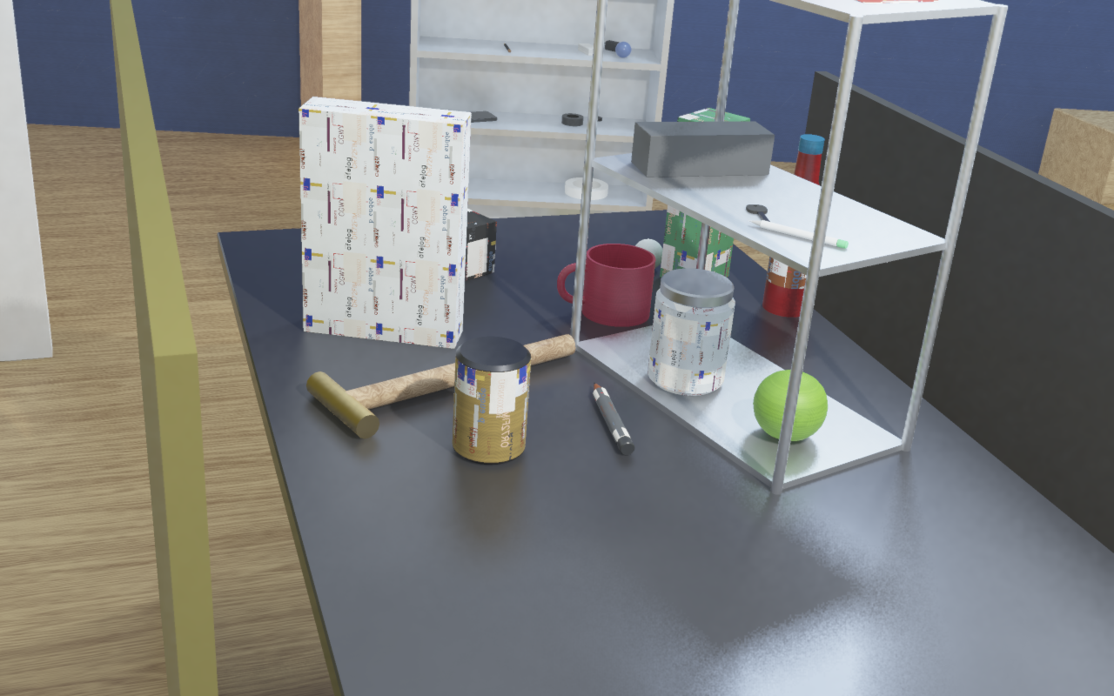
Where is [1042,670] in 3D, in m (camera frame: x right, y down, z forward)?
(0.393, 0.261, 1.020)

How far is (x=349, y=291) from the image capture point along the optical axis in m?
1.465

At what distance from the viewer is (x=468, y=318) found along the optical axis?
1.560m

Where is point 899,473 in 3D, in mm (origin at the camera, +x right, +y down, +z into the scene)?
(351, 129, 1289)

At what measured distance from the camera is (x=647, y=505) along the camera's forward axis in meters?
1.203

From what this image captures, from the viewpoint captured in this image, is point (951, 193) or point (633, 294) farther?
point (951, 193)

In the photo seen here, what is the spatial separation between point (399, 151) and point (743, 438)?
48.6 cm

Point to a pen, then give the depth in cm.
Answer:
(799,232), 121.3 cm

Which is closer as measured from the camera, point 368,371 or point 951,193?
point 368,371

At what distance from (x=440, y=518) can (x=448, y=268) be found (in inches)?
14.74

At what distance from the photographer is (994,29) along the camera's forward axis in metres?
1.142

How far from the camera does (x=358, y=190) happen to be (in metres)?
1.410

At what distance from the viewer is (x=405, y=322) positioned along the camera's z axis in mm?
1473

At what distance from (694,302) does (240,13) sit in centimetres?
318.1

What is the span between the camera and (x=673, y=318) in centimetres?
136.1

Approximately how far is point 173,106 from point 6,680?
9.138ft

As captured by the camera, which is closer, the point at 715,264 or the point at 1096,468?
the point at 1096,468

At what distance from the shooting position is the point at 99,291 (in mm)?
3052

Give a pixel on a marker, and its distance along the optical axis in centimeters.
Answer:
[613, 420], 131.9 centimeters
